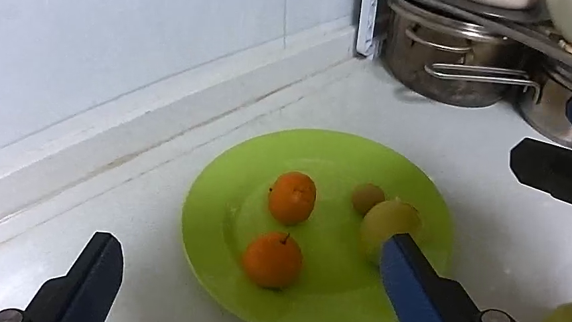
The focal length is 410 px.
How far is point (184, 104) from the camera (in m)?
0.423
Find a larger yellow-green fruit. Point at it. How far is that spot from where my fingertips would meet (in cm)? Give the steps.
Where the fingertips would meet: pixel (250, 236), depth ≈ 13.1 cm
Larger yellow-green fruit: pixel (390, 218), depth ≈ 27.1 cm
Forward = object depth - fingertip depth = 27.1 - 13.1 = 14.0 cm
Right of the fingertips ≈ 9.8 cm
Down from the fingertips ≈ 2.7 cm
Total distance = √(forward² + right² + down²) = √(14.0² + 9.8² + 2.7²) = 17.3 cm
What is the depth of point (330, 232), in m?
0.321
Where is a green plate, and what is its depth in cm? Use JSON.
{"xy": [339, 299], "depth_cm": 26.5}
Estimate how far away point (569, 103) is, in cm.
15.6
